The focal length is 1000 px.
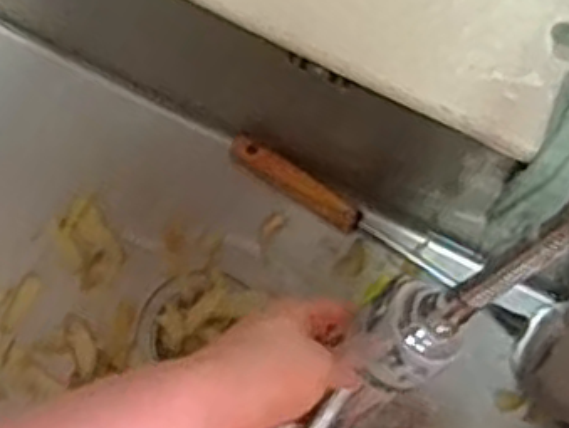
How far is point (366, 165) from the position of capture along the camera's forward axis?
0.892 metres

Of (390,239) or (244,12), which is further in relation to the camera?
(390,239)

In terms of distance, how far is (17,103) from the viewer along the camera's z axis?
0.853 m

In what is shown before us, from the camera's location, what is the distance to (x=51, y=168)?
844mm

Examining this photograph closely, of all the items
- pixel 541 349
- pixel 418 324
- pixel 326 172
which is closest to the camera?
pixel 418 324

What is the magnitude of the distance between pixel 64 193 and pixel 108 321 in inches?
4.56

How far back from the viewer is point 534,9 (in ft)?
2.137

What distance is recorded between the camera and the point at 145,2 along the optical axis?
0.883 meters

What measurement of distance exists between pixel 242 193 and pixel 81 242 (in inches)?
5.55

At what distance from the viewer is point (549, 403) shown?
79.0 cm

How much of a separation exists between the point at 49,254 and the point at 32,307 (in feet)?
0.156

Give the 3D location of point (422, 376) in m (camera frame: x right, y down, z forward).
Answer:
(0.066, 0.079, 0.484)

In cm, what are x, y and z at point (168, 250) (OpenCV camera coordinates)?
(-9.7, 3.1, 83.3)

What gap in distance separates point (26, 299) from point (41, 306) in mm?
14

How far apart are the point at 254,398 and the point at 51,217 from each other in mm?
402

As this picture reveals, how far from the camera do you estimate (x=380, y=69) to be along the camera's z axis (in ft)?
2.125

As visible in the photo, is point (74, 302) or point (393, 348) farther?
point (74, 302)

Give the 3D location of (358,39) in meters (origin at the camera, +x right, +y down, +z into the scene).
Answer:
(0.046, -0.110, 0.651)

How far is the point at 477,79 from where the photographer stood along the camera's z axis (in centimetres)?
64.1

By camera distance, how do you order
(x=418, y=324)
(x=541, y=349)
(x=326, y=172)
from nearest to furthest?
(x=418, y=324) → (x=541, y=349) → (x=326, y=172)

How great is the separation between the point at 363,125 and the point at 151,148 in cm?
18.5

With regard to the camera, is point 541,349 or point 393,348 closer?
point 393,348

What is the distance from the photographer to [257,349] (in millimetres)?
493
